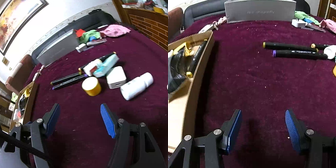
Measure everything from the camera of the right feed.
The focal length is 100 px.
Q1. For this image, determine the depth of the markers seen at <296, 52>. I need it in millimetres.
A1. 211 mm.

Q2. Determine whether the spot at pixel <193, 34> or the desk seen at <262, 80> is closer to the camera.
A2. The desk seen at <262, 80>.

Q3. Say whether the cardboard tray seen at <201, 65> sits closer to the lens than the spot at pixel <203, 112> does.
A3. No.

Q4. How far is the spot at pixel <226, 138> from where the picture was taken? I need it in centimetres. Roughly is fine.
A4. 7 cm.

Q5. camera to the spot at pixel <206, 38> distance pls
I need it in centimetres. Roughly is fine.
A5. 27 cm.

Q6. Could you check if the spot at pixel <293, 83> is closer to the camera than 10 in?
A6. Yes.

